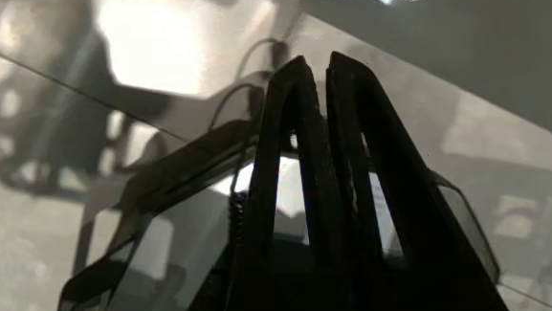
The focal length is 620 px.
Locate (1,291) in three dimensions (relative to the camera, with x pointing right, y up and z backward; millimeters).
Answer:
(-422, -208, -971)

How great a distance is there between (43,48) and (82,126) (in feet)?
0.41

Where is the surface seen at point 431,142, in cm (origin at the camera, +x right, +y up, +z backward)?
(24.9, 2.2, -100.2)

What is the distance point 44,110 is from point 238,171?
35.2 centimetres

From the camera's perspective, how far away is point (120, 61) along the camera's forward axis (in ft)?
2.87

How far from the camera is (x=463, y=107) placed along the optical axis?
3.238 feet

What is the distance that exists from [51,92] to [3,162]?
12.6 cm

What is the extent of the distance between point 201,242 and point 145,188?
0.28 meters

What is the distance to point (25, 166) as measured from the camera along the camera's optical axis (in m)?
0.91

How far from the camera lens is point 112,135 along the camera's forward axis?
0.91 m

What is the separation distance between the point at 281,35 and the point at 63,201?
40.7 centimetres

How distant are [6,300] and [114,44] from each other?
17.31 inches

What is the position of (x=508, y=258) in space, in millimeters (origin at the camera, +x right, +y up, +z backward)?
(410, -182, -1118)

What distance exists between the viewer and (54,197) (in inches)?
36.69

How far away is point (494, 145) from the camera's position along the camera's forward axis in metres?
1.02

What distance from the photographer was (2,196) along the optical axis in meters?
0.92

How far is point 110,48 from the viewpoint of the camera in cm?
86.6

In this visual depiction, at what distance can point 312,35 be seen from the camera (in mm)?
905
